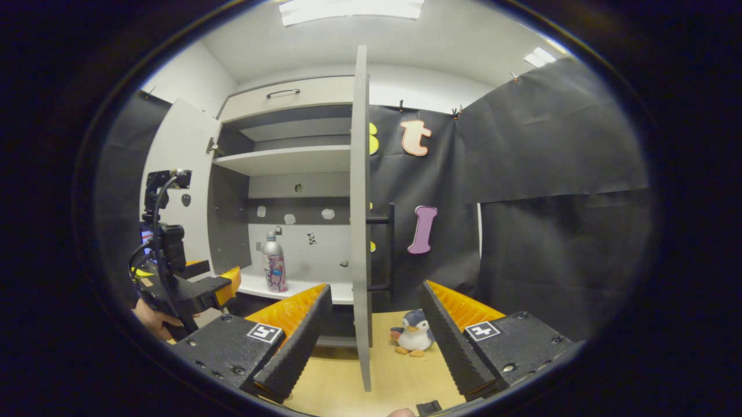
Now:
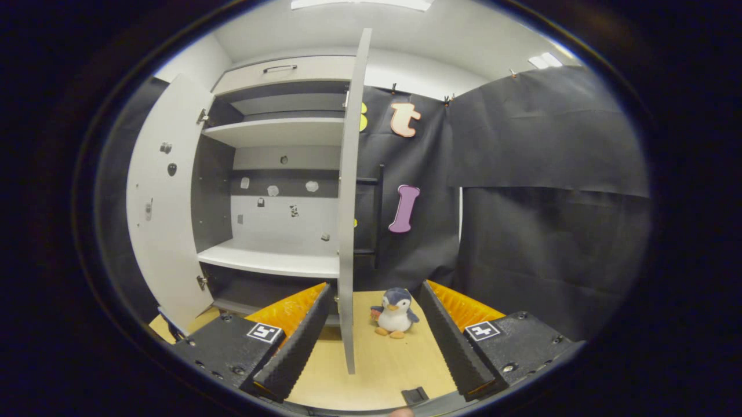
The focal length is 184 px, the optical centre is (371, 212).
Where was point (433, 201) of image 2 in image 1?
[452, 220]
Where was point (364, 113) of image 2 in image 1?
[374, 135]
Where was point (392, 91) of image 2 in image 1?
[399, 109]
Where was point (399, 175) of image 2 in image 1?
[415, 196]
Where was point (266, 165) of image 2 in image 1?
[281, 193]
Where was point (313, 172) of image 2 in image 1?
[329, 200]
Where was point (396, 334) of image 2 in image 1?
[416, 353]
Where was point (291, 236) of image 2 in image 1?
[310, 262]
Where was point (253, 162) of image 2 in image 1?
[268, 191]
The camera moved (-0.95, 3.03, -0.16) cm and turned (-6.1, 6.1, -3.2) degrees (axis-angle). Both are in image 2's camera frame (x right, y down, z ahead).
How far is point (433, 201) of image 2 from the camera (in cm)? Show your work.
Same point in image 1: (452, 220)
Lens distortion: small
Corrected for the turn = (452, 220) rotated by (6.1, -6.1, 3.2) degrees = (430, 204)
Disparity in x = 430 - 433 = -3 px, too small to triangulate
Depth ≈ 98.0 cm
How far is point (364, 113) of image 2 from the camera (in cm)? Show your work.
Same point in image 1: (374, 135)
Lens distortion: too large to triangulate
Depth ≈ 87.4 cm
